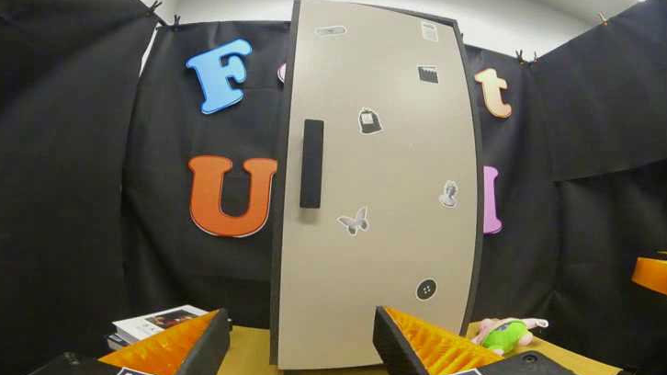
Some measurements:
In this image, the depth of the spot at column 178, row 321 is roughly 57.1 centimeters.
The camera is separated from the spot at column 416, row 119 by 50.4 centimeters.
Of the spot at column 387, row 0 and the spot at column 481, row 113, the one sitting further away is the spot at column 387, row 0.
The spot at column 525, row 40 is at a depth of 138.5 centimeters.
